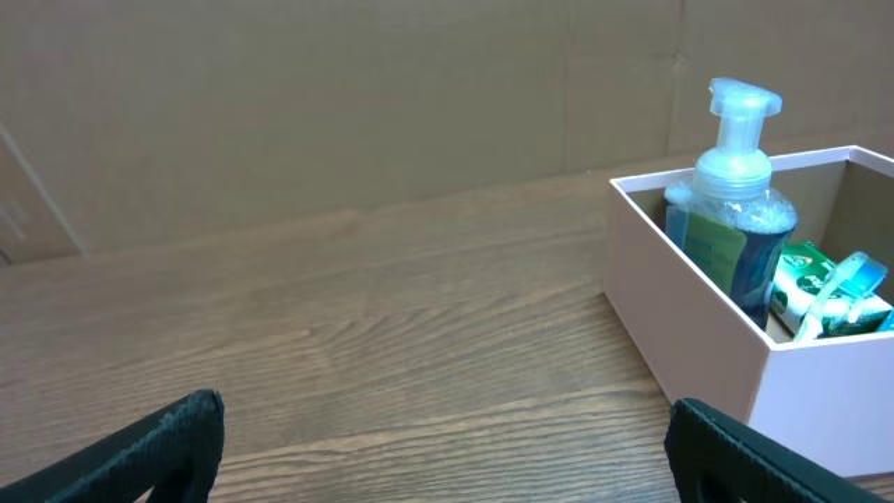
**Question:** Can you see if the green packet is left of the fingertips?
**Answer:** no

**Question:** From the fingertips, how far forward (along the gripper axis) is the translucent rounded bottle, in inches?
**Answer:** 7.5

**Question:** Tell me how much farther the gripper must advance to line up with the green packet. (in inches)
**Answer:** 9.0

